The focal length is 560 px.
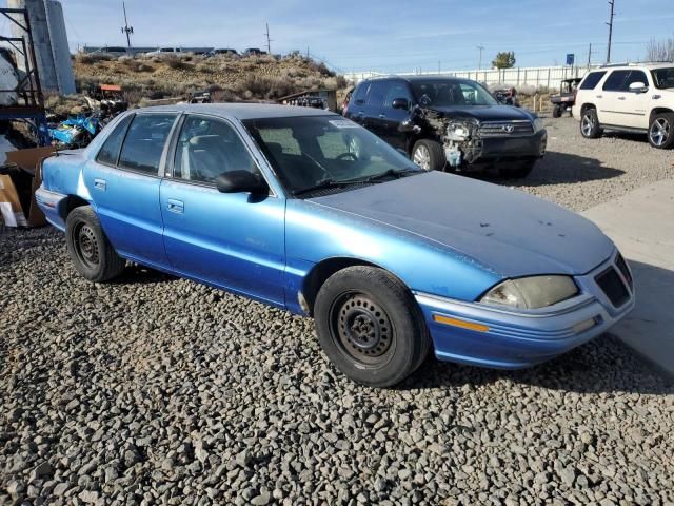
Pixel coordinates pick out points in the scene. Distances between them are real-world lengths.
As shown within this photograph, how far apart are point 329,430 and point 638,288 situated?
2.99 m

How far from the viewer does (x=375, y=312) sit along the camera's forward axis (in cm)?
308

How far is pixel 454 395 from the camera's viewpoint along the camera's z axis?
10.3ft

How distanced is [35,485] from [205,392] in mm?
959

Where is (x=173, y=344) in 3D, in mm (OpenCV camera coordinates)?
(-1125, 626, 3848)

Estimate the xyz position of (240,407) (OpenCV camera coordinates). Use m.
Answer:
(-0.53, 0.85, 3.08)

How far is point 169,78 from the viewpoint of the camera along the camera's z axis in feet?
139

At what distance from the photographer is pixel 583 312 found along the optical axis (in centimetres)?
284

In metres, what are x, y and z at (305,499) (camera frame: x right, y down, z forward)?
(-0.13, 1.06, 2.41)

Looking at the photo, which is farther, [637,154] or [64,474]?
[637,154]

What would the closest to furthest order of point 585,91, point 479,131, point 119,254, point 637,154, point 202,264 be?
1. point 202,264
2. point 119,254
3. point 479,131
4. point 637,154
5. point 585,91

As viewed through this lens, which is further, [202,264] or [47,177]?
[47,177]

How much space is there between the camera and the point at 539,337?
2.72 meters

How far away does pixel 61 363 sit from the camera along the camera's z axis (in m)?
3.64

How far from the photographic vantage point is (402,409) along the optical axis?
3016 millimetres

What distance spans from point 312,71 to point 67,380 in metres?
54.0

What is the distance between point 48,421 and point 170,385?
2.13ft

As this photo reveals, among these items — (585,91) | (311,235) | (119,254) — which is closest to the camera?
(311,235)

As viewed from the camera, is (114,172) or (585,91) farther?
(585,91)

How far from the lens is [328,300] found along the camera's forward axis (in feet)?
10.6

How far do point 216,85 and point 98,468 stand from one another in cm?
3712

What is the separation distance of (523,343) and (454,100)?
288 inches

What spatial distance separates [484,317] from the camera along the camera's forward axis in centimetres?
276
